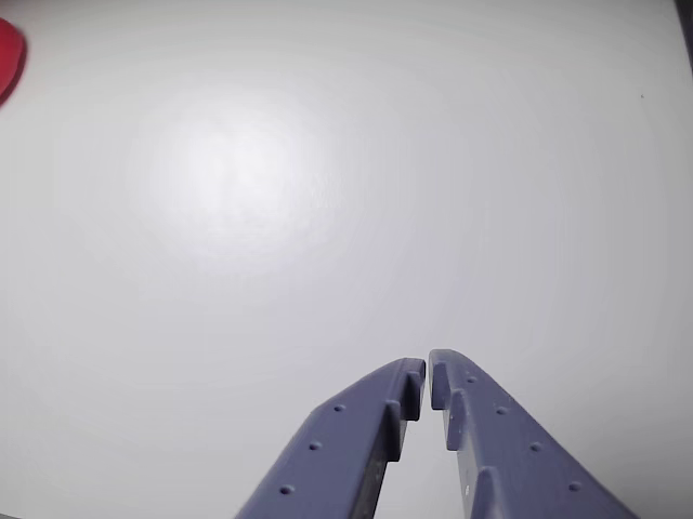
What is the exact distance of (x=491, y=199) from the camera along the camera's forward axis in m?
0.311

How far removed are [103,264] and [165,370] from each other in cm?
7.0

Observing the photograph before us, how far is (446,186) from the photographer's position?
1.020ft

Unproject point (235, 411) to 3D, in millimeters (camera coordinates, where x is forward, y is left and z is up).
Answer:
(295, 81, -82)

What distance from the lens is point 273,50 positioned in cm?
31.6

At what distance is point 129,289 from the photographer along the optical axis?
0.985 ft

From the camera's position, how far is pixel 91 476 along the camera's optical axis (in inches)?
11.27

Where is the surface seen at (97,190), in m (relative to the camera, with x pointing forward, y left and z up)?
(0.305, 0.169, 0.038)

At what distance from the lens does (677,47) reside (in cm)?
32.5

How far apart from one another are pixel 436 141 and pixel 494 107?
0.039 metres

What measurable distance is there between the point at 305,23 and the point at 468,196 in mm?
137

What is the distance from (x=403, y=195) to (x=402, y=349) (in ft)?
0.262

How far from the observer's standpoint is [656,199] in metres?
0.312

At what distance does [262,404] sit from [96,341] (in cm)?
10.4

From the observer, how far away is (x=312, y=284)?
304 millimetres

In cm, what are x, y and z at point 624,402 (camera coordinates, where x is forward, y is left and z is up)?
(29.9, -13.0, -8.2)

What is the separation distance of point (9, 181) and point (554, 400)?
1.169 ft

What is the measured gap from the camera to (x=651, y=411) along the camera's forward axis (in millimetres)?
298
